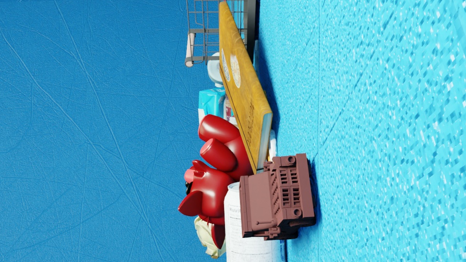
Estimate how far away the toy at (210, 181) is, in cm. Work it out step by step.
Edge pixels: (208, 114), (219, 248)
Actual size ≈ 23.9 cm
Size in the image = sqrt((219 - 208)^2 + (248 - 114)^2) = 134 px
Focal length ≈ 440 px
Depth = focal length * actual size / size in the image = 440 * 23.9 / 134 = 78.5 cm
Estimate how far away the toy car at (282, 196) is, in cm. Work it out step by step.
Edge pixels: (277, 156), (277, 240)
Actual size ≈ 8.6 cm
Size in the image = 240 - 156 = 84 px
Depth = focal length * actual size / size in the image = 440 * 8.6 / 84 = 45.0 cm
